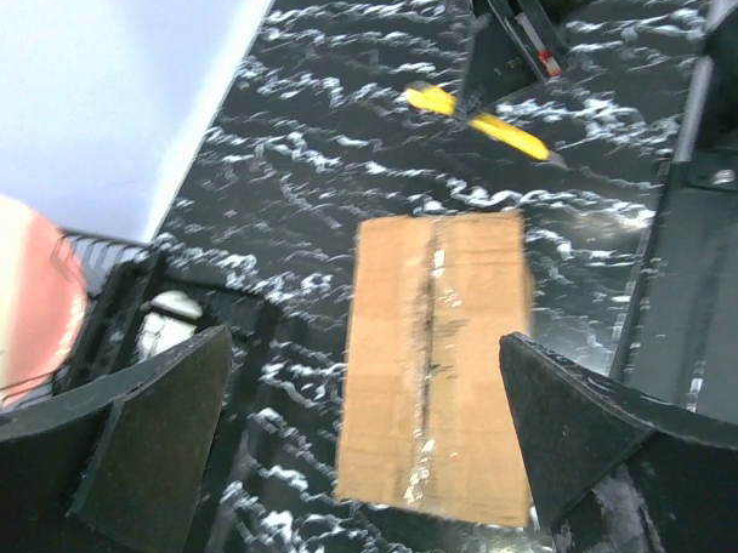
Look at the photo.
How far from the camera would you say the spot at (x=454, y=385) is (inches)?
14.7 inches, roughly.
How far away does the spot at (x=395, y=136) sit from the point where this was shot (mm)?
It's about 692 millimeters away.
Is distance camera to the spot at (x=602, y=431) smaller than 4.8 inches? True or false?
True.
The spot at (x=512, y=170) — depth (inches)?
The depth is 24.1 inches.
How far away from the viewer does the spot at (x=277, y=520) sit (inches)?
Maybe 22.3 inches.
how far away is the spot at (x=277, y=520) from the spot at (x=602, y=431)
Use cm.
About 57.1 centimeters, straight-line.
